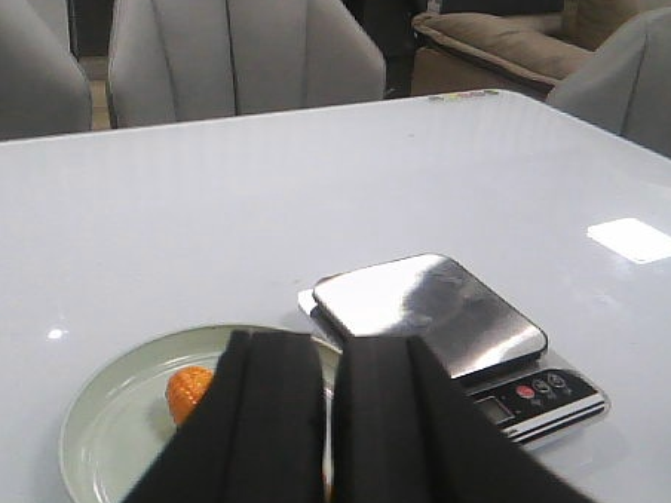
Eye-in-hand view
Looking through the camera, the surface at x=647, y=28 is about 1.163 metres away.
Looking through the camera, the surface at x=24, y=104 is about 1.040 metres away.
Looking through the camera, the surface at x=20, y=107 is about 1.043 metres away.
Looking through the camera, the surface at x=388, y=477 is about 0.085 metres away.
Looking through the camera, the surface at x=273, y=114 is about 0.994 metres away.
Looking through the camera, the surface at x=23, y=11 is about 1.039 metres away.
